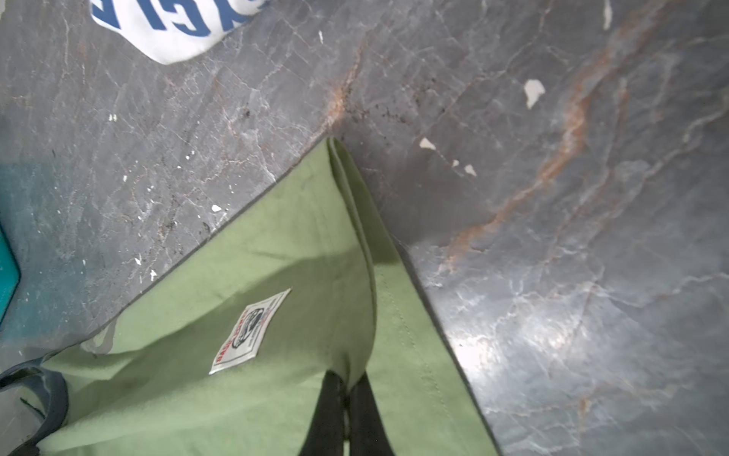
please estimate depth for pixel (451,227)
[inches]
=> Its depth is about 5.2 inches.
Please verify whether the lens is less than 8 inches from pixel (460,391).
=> Yes
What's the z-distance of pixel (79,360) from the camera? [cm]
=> The depth is 31.3 centimetres.
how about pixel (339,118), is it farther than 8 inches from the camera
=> No
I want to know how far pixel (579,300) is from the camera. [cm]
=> Maybe 11.5 centimetres.
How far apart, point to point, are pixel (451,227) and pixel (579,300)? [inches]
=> I'd say 2.4 inches.
